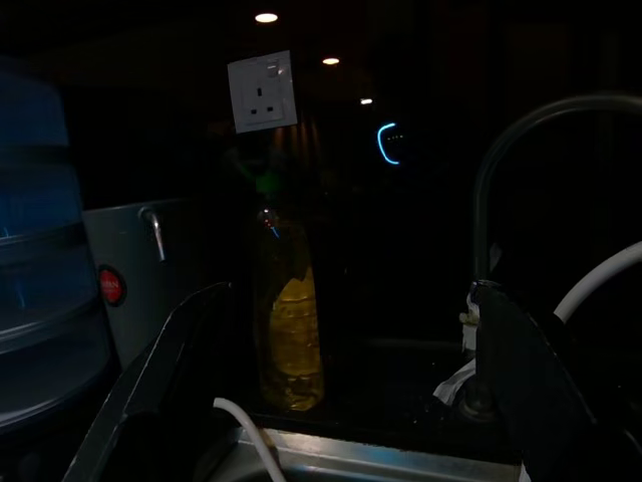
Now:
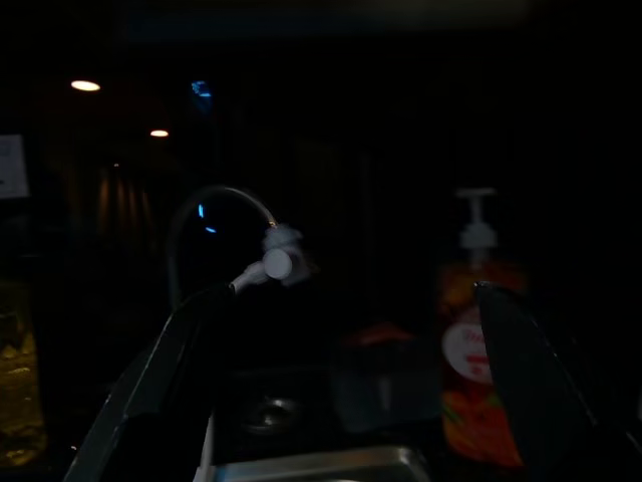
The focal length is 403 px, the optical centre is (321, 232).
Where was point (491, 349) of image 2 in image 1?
on the gripper
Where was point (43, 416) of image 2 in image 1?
[321, 364]
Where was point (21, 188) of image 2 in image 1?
[292, 114]
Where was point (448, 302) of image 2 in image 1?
out of view
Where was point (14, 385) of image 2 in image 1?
[295, 329]
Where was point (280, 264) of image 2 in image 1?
out of view
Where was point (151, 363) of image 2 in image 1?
on the gripper
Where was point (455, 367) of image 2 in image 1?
out of view
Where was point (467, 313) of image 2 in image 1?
out of view
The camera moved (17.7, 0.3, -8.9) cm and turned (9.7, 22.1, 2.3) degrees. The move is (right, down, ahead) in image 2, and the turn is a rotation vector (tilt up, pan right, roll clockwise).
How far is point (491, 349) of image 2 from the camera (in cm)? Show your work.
Same point in image 1: it moves with the camera, so can't triangulate
Depth ≈ 9.3 cm
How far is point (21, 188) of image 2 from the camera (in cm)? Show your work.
Same point in image 1: (292, 114)
Lens distortion: small
Without the rotation = (292, 114) rotated by (-9.7, -22.1, -2.3) degrees = (123, 182)
Shift in x = 123 - 21 = 102 px
Pixels from centre = 123 - 321 = -198 px
Depth = (focal length · move right - pixels from centre · move ahead) / shift = (403 · 17.7 - (-198) · (-8.9)) / 102 = (7133.1 - 1762.2) / 102 = 5370.9 / 102 = 52.7 cm
